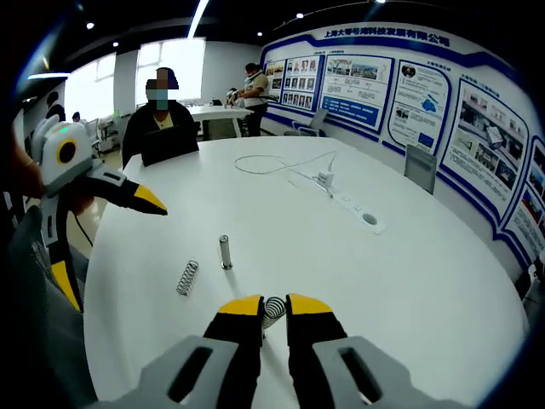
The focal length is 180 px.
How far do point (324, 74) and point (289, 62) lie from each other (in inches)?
45.49

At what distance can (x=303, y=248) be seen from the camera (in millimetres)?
293

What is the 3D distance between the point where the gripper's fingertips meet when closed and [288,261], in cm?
14.5

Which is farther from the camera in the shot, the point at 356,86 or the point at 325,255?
the point at 356,86

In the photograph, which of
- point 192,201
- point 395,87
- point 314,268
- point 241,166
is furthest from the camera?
point 395,87

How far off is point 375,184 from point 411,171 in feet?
2.478

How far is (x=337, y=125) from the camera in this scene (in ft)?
7.665

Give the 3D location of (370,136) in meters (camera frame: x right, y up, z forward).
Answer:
(1.206, 0.948, 1.925)

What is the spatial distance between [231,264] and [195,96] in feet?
15.835

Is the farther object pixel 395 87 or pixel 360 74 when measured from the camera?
pixel 360 74

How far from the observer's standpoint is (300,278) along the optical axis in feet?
0.803

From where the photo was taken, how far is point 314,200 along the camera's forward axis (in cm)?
42.0

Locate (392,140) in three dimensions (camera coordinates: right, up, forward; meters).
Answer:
(1.373, 0.828, 1.653)

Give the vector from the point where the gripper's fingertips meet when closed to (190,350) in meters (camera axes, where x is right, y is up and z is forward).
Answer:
(-0.035, 0.012, -0.081)

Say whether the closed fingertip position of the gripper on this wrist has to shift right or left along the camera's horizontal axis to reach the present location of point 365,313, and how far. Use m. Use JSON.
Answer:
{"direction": "right", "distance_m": 0.123}

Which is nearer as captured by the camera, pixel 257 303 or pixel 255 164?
pixel 257 303

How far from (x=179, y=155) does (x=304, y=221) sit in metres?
0.525

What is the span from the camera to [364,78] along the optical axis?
5.378 ft

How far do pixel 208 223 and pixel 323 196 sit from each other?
28.3 cm

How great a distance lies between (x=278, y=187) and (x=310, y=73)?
3094 millimetres

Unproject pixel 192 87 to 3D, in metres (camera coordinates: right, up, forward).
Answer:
(-2.077, 3.072, 3.319)

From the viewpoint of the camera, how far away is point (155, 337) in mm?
137

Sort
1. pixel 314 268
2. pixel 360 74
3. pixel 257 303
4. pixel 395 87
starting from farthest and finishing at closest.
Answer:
pixel 360 74 → pixel 395 87 → pixel 314 268 → pixel 257 303

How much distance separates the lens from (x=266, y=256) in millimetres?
272

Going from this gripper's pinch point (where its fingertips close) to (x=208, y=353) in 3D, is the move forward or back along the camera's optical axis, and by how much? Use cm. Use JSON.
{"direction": "back", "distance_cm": 7.9}

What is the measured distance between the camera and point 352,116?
6.758 feet

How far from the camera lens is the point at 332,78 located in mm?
2074
